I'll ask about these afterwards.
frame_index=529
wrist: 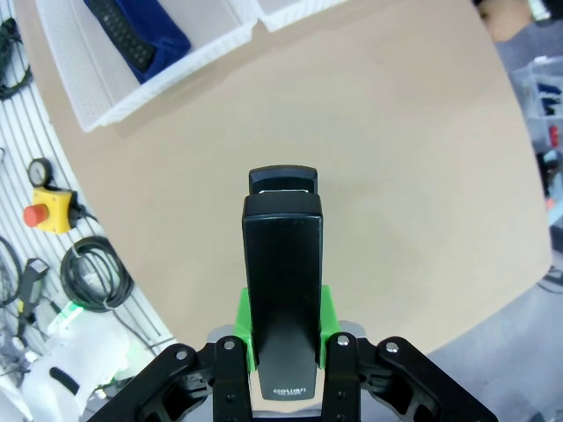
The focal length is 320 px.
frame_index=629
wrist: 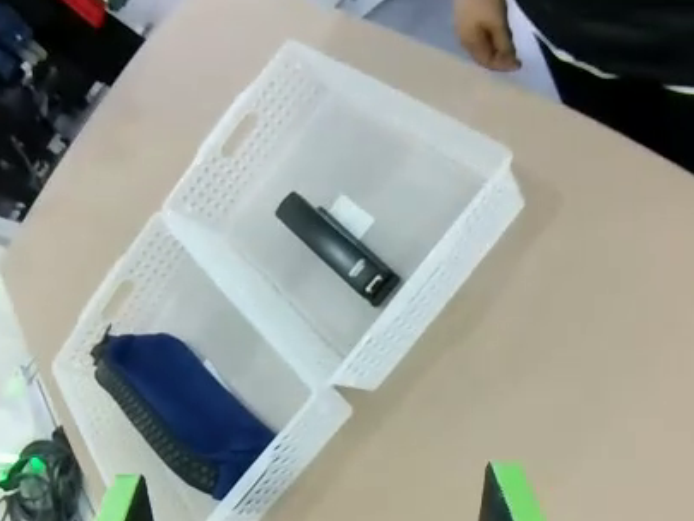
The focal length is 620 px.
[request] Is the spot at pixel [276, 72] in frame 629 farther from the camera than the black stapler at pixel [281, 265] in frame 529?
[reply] yep
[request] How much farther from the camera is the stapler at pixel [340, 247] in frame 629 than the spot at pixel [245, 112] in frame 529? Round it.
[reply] 16 centimetres
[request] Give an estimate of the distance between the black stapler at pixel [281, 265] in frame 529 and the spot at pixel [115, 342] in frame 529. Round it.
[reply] 58 centimetres
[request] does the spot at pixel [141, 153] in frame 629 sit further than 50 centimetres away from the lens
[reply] yep
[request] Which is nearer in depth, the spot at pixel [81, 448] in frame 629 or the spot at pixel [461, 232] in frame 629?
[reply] the spot at pixel [461, 232] in frame 629
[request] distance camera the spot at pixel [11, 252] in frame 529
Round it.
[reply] 54 centimetres
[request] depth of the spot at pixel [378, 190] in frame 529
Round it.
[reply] 38 centimetres
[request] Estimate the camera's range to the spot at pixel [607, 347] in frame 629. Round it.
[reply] 41 centimetres
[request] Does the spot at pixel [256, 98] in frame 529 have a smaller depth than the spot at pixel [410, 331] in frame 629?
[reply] yep
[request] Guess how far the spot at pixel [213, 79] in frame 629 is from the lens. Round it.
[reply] 77 centimetres
